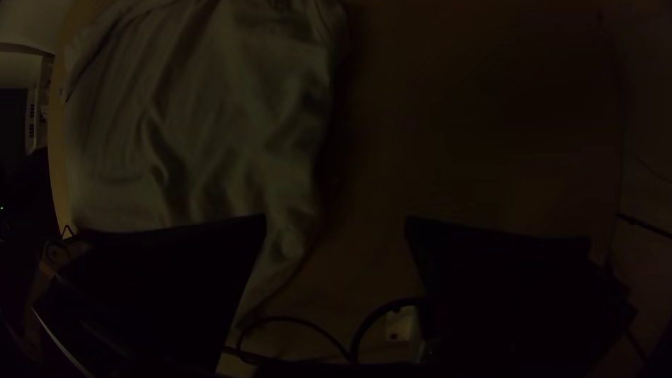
The point at column 237, row 7 is how far from the camera (cm)? 17.5 cm
Is the shirt near column 209, row 132 in excess of 11 cm from the lens? Return a boolean. True
What's the spatial distance between the point at column 237, row 7 and the shirt near column 209, row 132 (cm)? 12.6 cm
What's the depth of the point at column 363, row 132 in this frame (cm)? 18.4 cm
How much is the distance from the point at column 197, row 80 to the point at column 244, row 159 (cm)? 9.7 cm
